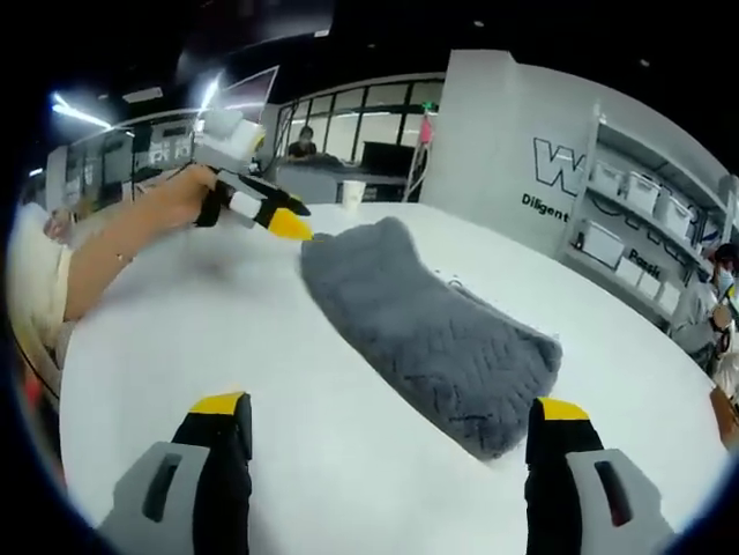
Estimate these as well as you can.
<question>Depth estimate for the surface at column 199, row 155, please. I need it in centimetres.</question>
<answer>It's about 18.5 centimetres away.</answer>
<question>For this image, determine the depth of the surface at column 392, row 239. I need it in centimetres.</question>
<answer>The camera is 34.9 centimetres from the surface at column 392, row 239.</answer>
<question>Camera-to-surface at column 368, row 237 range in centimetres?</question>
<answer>35.9 centimetres from the camera.</answer>
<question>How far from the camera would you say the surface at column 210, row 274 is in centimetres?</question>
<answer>About 29.0 centimetres.</answer>
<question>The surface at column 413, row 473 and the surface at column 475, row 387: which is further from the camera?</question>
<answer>It would be the surface at column 475, row 387.</answer>
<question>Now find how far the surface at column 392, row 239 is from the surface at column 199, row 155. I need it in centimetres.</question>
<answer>I'd say 28.5 centimetres.</answer>
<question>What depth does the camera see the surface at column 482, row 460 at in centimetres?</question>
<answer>The camera is 14.2 centimetres from the surface at column 482, row 460.</answer>
